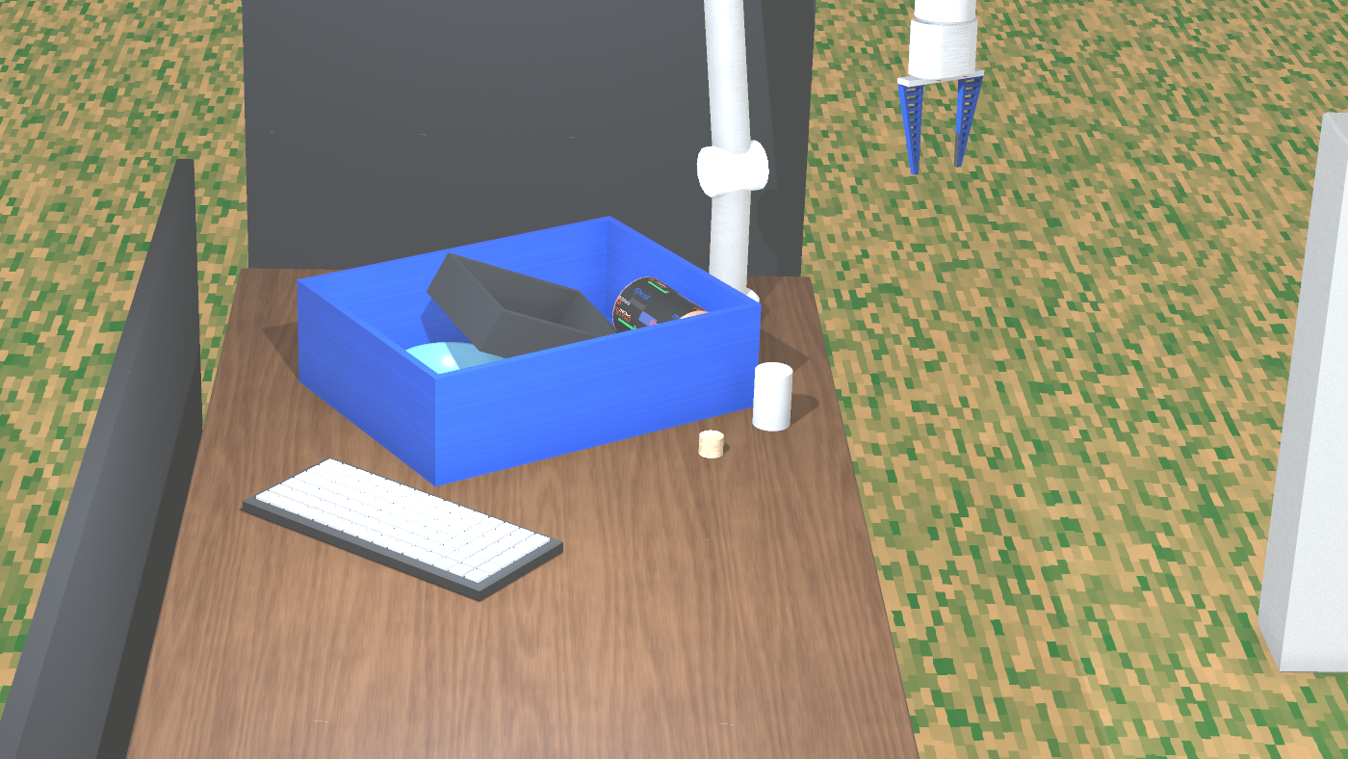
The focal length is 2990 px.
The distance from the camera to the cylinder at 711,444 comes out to three hundred twelve centimetres.
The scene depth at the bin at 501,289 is three hundred twenty-seven centimetres.
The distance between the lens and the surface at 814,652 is two hundred seventy-five centimetres.
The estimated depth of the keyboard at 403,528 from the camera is two hundred ninety-two centimetres.
